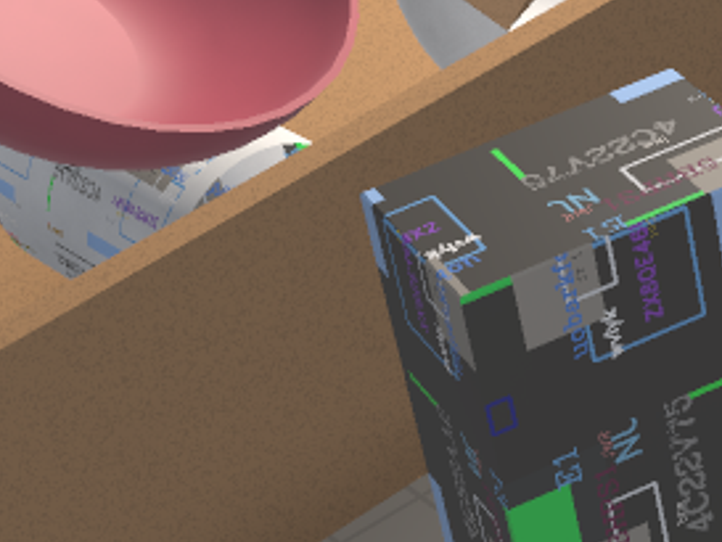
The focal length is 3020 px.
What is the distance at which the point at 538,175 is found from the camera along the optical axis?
0.741 m

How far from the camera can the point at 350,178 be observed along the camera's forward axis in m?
0.890

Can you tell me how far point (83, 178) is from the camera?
1.006 metres

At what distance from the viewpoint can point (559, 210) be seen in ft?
2.380

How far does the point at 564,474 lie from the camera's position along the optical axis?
29.03 inches
